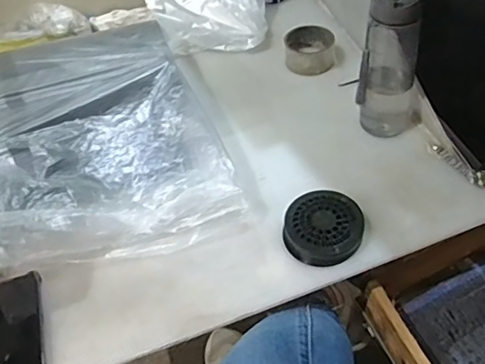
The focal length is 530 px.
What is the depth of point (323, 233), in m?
0.667
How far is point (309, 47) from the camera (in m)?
0.902
